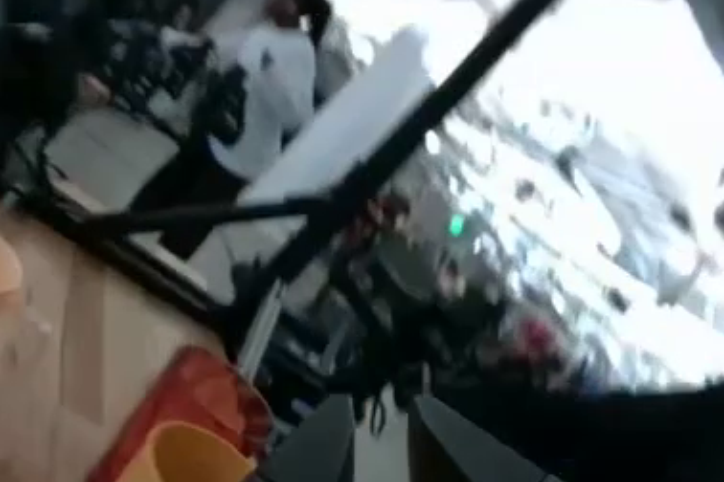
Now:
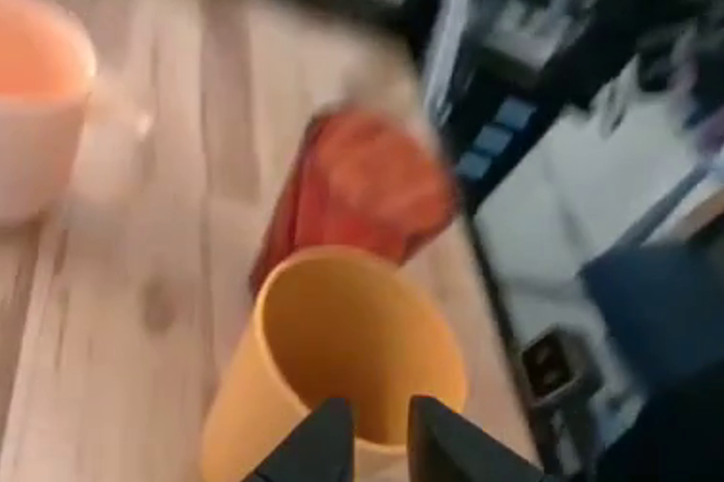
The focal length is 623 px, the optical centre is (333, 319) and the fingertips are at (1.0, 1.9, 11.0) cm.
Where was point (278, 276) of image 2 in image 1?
[162, 431]
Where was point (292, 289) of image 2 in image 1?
[170, 445]
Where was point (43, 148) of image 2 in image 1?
out of view
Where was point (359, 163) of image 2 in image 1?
[210, 388]
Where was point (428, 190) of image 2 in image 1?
[256, 419]
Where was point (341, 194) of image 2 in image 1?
[199, 403]
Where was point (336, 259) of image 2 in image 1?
[205, 433]
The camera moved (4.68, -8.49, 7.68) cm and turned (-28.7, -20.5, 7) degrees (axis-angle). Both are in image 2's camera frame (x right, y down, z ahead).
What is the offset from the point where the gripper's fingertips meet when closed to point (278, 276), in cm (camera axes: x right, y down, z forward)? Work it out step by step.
Match in image 1: (162, 431)
Lens distortion: small
With the camera's turn undone = (162, 431) rotated by (28.7, 20.5, -7) degrees = (387, 116)
Parallax in y = 116 - 276 = -160 px
Pixels from centre = 116 - 319 = -203 px
Depth = (focal length · move down - pixels from centre · move ahead) / parallax = (623 · (-8.49) - (-203) · 7.68) / (-160) = (-5289.27 - (-1559.04)) / (-160) = -3730.23 / (-160) = 23.3 cm
Right of the camera = (x - centre x) · depth / focal length = (278 - 333) · 23.3 / 623 = -2.1 cm
Down from the camera = (y - centre y) · depth / focal length = (276 - 319) · 23.3 / 623 = -1.6 cm
Offset = (right, down, depth) - fingertips = (-2.1, -1.6, 23.3) - (1.0, 1.9, 11.0) = (-3.1, -3.5, 12.3) cm
If I closed now, would that point be between the fingertips? no
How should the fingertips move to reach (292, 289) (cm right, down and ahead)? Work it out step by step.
Match in image 1: (170, 445)
Lens distortion: small
With the camera's turn undone = (170, 445) rotated by (28.7, 20.5, -7) degrees = (397, 129)
Parallax in y = 129 - 289 = -160 px
Pixels from centre = 129 - 319 = -190 px
Depth = (focal length · move down - pixels from centre · move ahead) / parallax = (623 · (-8.49) - (-190) · 7.68) / (-160) = (-5289.27 - (-1459.2)) / (-160) = -3830.07 / (-160) = 23.9 cm
Right of the camera = (x - centre x) · depth / focal length = (292 - 333) · 23.9 / 623 = -1.6 cm
Down from the camera = (y - centre y) · depth / focal length = (289 - 319) · 23.9 / 623 = -1.2 cm
Offset = (right, down, depth) - fingertips = (-1.6, -1.2, 23.9) - (1.0, 1.9, 11.0) = (-2.6, -3.1, 12.9) cm
If I closed now, would that point be between the fingertips? no
